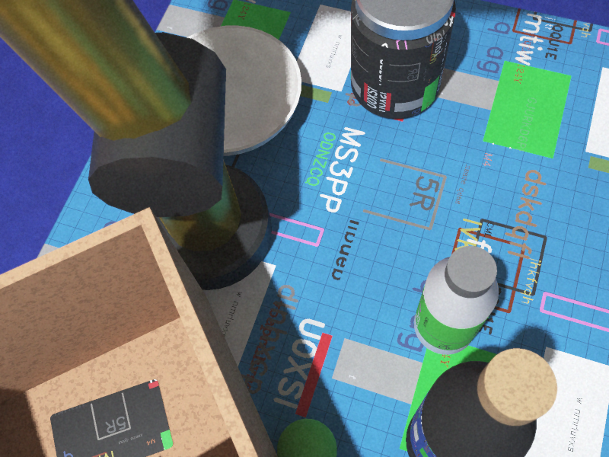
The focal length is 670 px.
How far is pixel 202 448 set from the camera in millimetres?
497

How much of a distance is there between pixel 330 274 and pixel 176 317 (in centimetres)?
12.9

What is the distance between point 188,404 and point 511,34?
0.447 m

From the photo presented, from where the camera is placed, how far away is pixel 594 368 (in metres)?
0.506

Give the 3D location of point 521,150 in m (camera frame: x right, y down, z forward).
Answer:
(0.190, -0.068, 0.584)

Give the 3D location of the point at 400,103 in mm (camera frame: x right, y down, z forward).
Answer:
(83, -108, 576)

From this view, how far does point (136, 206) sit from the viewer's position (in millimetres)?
421

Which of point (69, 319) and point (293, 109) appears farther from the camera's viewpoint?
point (293, 109)

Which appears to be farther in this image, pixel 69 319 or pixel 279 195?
pixel 279 195

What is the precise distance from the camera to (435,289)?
43.4cm

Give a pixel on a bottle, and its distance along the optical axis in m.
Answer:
[457,300], 0.422 m

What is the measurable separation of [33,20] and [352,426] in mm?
355

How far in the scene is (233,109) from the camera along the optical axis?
61.5 centimetres

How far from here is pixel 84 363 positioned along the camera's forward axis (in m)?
0.528

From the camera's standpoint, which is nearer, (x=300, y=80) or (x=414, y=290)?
(x=414, y=290)

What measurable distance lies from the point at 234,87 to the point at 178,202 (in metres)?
0.238

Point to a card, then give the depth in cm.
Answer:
(114, 425), 50.7 cm

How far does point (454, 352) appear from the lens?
0.512 m

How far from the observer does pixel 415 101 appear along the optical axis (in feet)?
1.896
